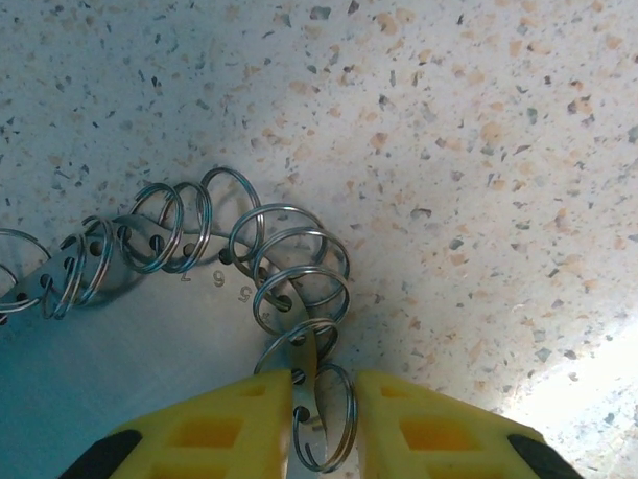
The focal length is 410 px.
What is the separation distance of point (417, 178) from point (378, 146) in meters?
0.011

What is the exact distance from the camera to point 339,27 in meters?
0.093

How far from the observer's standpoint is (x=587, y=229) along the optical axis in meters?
0.087

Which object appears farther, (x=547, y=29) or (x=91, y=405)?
(x=91, y=405)

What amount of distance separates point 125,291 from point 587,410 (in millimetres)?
116

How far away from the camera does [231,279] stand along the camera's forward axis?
104mm

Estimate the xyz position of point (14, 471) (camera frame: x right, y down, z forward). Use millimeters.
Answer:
(-92, 70, 122)

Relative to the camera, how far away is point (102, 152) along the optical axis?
0.353 feet

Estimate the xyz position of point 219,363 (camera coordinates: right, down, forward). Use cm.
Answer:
(-2.6, 3.3, 10.6)

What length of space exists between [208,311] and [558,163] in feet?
0.294

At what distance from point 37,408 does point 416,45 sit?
14.2 centimetres

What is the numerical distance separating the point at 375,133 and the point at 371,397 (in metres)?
0.057

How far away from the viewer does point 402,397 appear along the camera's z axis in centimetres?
7.6

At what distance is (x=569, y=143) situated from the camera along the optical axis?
0.087 m

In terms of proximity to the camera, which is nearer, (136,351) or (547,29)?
(547,29)

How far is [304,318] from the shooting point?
0.100 m

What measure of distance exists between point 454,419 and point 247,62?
0.089 metres

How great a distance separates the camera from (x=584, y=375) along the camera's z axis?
90mm

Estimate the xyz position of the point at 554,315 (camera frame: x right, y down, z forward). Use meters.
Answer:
(0.053, 0.017, 0.090)

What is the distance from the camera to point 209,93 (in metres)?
0.101

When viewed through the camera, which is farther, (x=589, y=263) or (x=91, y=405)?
(x=91, y=405)
